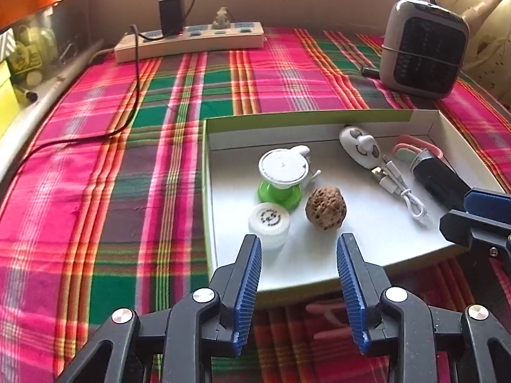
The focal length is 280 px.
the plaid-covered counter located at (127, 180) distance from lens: 8.1 inches
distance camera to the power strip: 15.0 inches
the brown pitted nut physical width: 1.1 inches
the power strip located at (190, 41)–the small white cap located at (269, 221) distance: 13.8 inches
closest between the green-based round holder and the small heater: the green-based round holder
